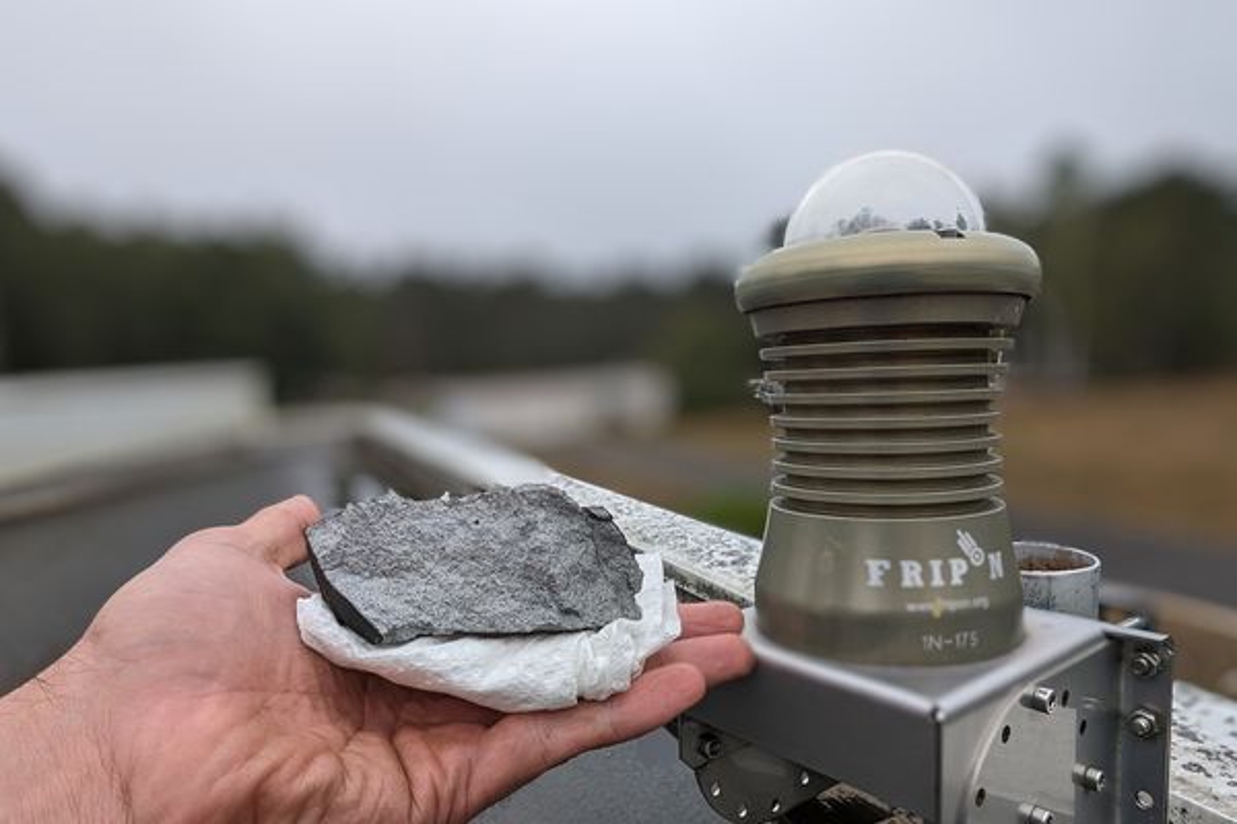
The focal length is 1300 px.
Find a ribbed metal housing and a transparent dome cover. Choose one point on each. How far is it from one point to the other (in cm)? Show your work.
Ribbed metal housing: at (885, 419), depth ≈ 50.3 cm
Transparent dome cover: at (885, 198), depth ≈ 53.9 cm
Gap across the image ≈ 9.1 cm
Depth gap = 53.9 - 50.3 = 3.6 cm
Total distance = √(gap across the image² + depth gap²) = √(9.1² + 3.6²) = 9.8 cm
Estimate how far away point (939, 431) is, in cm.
50.9
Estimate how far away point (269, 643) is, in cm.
65.0
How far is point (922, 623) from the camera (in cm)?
49.4
